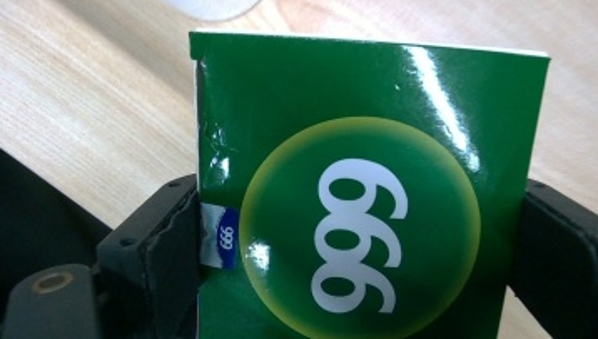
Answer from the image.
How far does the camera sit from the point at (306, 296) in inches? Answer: The estimated depth of the point at (306, 296) from the camera is 3.4 inches.
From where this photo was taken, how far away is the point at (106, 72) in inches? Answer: The point at (106, 72) lies at roughly 6.6 inches from the camera.
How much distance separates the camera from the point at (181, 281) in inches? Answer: The camera sees the point at (181, 281) at a depth of 3.1 inches.
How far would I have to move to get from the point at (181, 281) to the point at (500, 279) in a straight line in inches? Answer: A string stretched from the point at (181, 281) to the point at (500, 279) would measure 2.9 inches.
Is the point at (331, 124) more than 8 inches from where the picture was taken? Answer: no
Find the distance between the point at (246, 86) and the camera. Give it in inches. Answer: The camera depth at the point at (246, 86) is 3.1 inches.
